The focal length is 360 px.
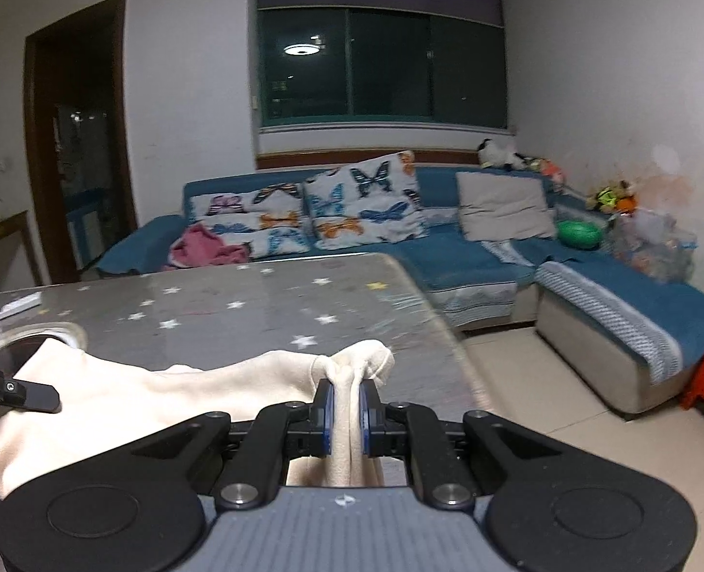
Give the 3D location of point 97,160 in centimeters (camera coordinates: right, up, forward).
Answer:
(-271.1, 137.9, 299.1)

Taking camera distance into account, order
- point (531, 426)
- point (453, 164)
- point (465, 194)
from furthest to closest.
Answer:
point (453, 164) → point (465, 194) → point (531, 426)

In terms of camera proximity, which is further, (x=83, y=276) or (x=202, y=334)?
(x=83, y=276)

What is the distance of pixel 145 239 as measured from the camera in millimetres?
1363

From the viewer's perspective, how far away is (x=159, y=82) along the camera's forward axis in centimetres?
162.9

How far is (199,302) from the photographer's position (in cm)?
49.6

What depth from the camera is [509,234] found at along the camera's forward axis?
1.850 metres

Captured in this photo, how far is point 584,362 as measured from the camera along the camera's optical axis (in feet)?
3.948

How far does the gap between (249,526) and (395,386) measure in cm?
28.1

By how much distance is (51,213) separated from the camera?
184.9 cm

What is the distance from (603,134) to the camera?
5.483 ft

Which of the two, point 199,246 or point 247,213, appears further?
point 247,213

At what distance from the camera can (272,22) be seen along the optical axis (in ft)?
7.023

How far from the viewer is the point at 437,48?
94.90 inches

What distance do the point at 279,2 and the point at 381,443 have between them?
9.896ft

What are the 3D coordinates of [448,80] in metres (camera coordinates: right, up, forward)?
(0.792, 1.678, 2.528)

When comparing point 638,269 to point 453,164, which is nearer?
point 638,269

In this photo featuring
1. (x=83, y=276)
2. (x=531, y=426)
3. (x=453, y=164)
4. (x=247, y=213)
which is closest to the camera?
(x=531, y=426)

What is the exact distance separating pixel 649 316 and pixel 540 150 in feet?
5.996

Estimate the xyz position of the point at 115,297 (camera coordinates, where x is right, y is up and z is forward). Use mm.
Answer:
(-403, -15, 521)

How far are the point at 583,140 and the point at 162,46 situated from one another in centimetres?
266.7

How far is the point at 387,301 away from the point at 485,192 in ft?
5.671

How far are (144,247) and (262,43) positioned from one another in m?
1.896
